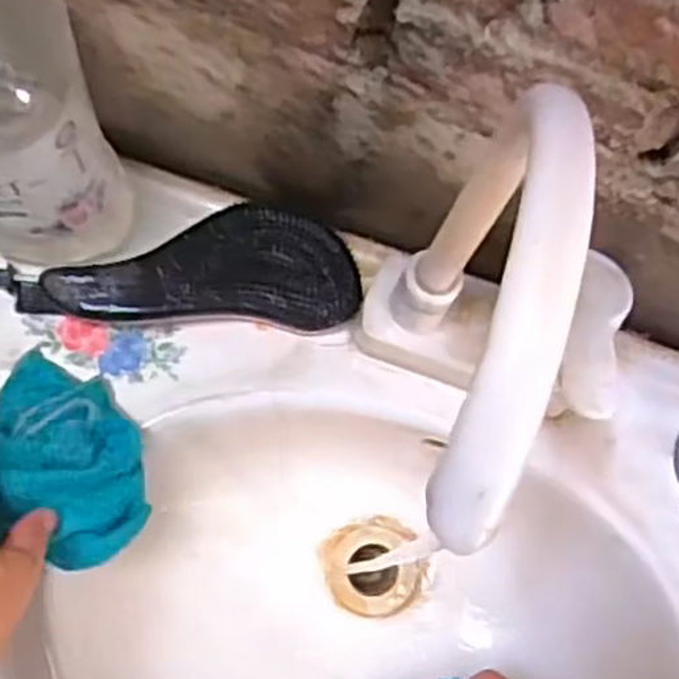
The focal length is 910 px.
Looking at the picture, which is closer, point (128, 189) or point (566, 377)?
point (566, 377)

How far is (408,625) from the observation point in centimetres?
65.2

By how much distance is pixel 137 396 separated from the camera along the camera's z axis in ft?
1.790

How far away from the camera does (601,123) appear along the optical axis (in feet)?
1.319

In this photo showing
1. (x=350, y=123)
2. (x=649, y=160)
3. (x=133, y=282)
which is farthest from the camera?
(x=133, y=282)

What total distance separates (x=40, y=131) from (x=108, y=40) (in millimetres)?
70

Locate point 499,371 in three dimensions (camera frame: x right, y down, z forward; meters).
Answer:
(0.046, 0.010, 0.261)

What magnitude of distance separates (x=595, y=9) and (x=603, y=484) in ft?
1.026

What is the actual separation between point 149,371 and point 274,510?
0.151m

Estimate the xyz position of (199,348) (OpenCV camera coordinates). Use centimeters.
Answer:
(-8.5, 0.8, 56.1)

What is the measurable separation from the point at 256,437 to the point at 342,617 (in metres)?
0.163

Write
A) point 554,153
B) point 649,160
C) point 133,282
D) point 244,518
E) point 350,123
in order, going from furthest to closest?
point 244,518 → point 133,282 → point 350,123 → point 649,160 → point 554,153

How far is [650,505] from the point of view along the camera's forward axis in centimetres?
56.2

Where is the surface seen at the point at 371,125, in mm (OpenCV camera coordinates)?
(15, -99, 458)

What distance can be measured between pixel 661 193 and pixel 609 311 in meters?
0.068

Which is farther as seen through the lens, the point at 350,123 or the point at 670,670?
the point at 670,670

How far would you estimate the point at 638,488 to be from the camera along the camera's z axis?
22.21 inches

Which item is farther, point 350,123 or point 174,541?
point 174,541

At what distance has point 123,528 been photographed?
51.3 centimetres

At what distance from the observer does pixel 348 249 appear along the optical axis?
0.574 metres

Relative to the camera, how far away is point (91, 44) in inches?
18.83

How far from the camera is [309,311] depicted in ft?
1.799

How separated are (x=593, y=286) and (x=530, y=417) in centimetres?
24.2
